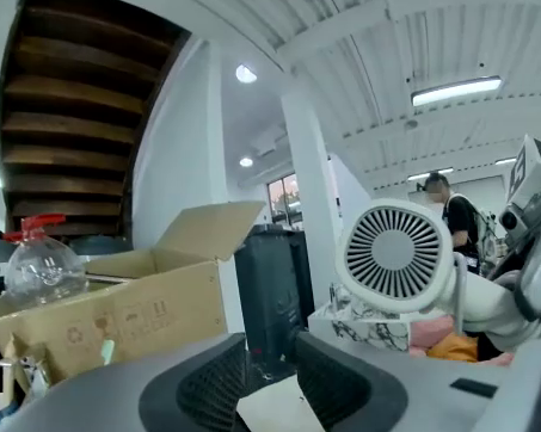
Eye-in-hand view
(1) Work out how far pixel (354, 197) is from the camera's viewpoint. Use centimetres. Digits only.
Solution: 566.1
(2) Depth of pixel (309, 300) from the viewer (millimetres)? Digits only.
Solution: 1430
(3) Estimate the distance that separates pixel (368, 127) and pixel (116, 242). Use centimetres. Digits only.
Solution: 351.4
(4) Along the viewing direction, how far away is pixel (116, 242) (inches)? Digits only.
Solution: 41.7
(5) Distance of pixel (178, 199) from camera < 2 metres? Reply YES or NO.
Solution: YES
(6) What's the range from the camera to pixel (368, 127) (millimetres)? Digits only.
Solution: 2650
